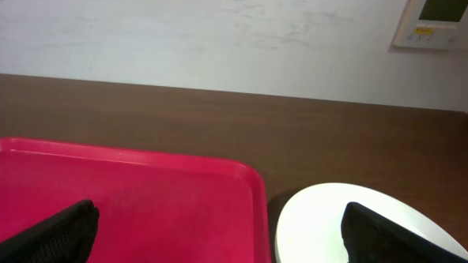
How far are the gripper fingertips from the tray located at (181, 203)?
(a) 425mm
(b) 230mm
(b)
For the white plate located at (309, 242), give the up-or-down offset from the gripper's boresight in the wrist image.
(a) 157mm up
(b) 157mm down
(b)
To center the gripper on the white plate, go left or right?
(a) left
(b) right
(b)
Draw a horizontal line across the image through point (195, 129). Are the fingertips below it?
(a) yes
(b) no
(a)
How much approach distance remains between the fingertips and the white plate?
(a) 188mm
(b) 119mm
(b)
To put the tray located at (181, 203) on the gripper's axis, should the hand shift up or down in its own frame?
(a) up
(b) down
(b)
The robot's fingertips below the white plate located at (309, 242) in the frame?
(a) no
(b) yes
(a)
